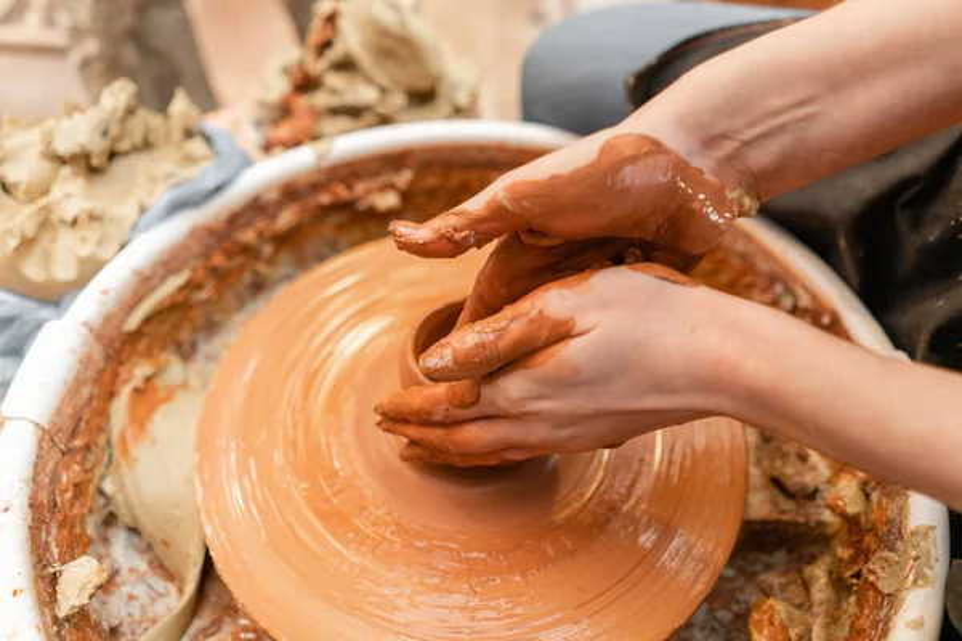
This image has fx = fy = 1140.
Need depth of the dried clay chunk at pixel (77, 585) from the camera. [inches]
21.3 inches

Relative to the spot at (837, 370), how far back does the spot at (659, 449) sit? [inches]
5.8 inches

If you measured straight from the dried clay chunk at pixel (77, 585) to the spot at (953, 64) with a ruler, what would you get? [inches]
18.4 inches

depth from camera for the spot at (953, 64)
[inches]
19.8 inches

